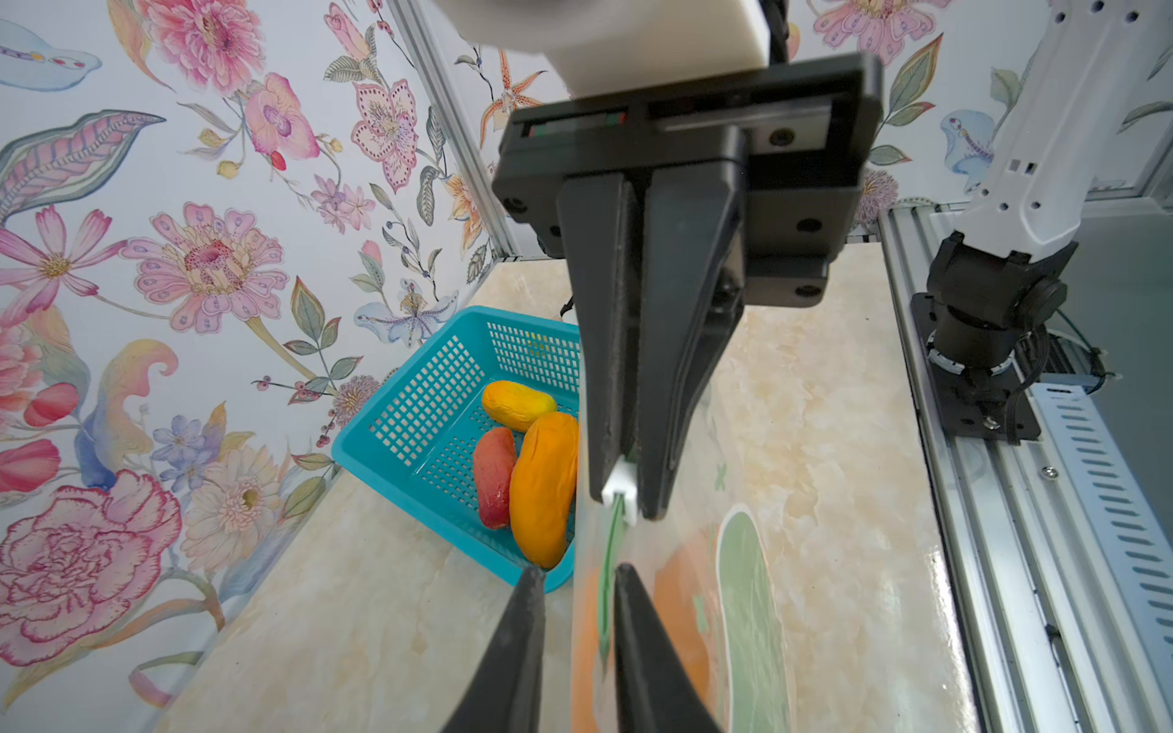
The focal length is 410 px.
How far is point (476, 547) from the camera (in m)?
0.34
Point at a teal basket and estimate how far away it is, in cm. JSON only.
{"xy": [412, 407], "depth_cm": 54.6}
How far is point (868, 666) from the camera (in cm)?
30.7
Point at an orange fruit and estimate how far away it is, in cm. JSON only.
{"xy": [544, 490], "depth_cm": 40.7}
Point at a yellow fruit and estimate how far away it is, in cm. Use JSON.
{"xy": [518, 405], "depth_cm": 51.4}
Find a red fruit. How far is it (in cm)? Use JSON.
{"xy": [493, 477], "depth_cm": 44.8}
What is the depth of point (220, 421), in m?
0.49
